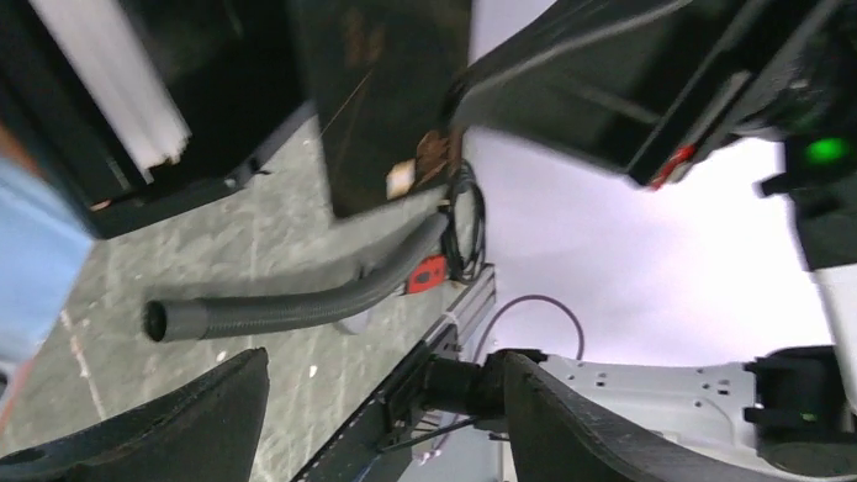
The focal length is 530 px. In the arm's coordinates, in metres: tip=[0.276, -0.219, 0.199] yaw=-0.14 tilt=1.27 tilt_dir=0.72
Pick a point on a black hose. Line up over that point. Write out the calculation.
Black hose: pixel (197, 319)
Spot straight below the gripper: (19, 323)
Offset right in the picture: about 0.086 m
Offset up in the picture: about -0.006 m
Picture right, in the arm's axes = (cos(yaw), sin(yaw)) = (cos(-0.14), sin(-0.14)) = (0.990, -0.140)
Picture up, in the arm's axes = (-sin(yaw), cos(yaw)) = (0.140, 0.990)
Move = offset right * picture right + offset up * picture up = 0.086 * (0.990, -0.140) + (-0.006) * (0.140, 0.990) = (0.084, -0.018) m
Target = tip + move = (0.276, -0.219) + (0.084, -0.018) = (0.360, -0.237) m
Length of the move = sqrt(0.084^2 + (-0.018)^2) = 0.086 m
Lined up before the move (within 0.02 m)? 0.086 >= 0.02, so no
